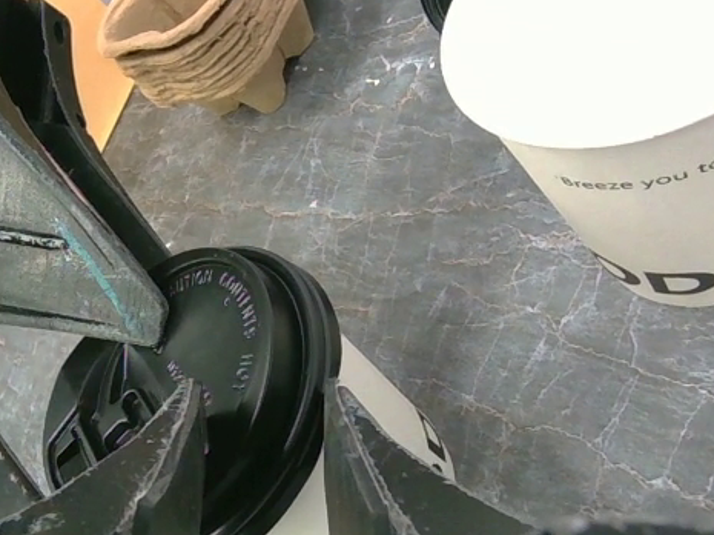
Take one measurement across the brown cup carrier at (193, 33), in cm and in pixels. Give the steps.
True size ≈ 12.3 cm
Edge pixels: (99, 33), (312, 33)
Size in the image = 312 − 99 = 213 px
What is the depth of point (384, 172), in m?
0.32
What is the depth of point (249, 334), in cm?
16.2
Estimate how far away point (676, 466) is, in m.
0.20
